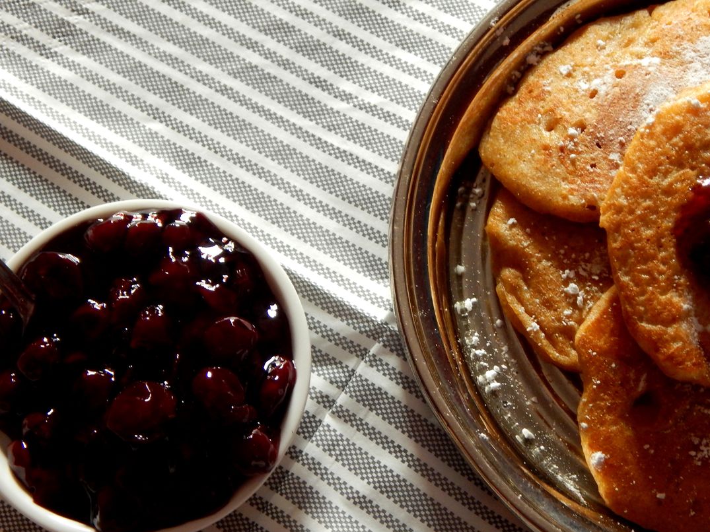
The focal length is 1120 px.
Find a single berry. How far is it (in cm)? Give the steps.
Location: (141, 412)
Edge pixels: (109, 428), (172, 395)
Apparent span = √((172 - 109)² + (428 - 395)²) = 71 px
True span ≈ 1.9 cm
Depth = focal length × true span / apparent span = 1120 × 1.9 / 71 = 30.0 cm
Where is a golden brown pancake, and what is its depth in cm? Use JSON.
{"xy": [692, 448], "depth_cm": 32.2}
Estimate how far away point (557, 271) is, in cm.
32.8
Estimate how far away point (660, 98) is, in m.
0.321
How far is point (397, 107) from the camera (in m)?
0.370
